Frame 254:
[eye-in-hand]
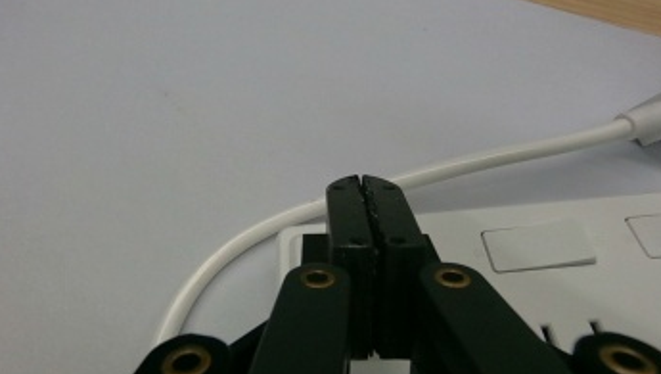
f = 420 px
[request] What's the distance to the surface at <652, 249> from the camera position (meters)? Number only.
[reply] 0.119
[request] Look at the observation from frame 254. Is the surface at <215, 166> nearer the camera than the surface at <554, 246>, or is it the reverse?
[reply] surface at <554, 246>
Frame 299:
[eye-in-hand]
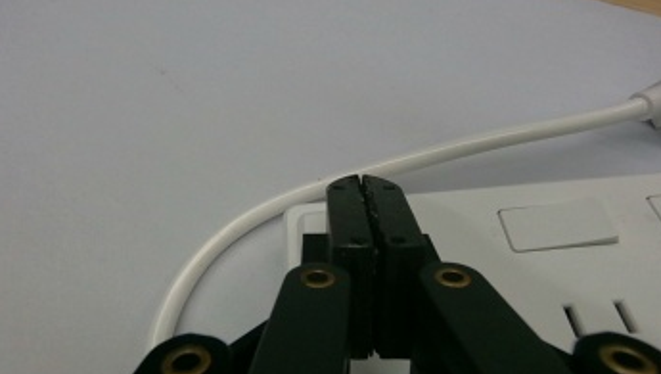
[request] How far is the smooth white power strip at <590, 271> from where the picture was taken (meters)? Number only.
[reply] 0.108
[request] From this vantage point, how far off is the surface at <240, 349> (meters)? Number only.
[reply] 0.062
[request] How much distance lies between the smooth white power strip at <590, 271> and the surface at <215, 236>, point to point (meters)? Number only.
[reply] 0.112
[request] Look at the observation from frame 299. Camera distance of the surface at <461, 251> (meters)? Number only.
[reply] 0.113
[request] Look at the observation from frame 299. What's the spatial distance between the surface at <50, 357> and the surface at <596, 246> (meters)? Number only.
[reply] 0.161
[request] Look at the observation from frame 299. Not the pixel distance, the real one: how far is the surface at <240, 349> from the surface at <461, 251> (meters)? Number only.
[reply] 0.071
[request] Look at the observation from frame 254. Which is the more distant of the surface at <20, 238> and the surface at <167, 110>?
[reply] surface at <167, 110>
